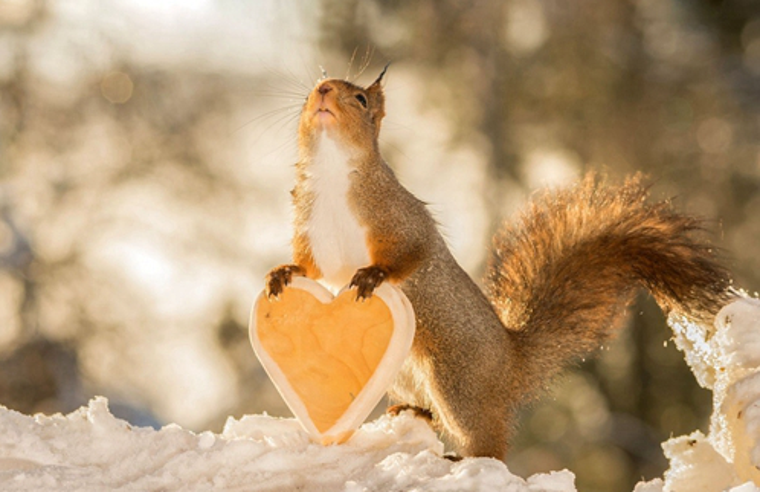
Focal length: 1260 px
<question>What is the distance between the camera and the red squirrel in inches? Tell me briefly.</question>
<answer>The camera is 26.5 inches from the red squirrel.</answer>
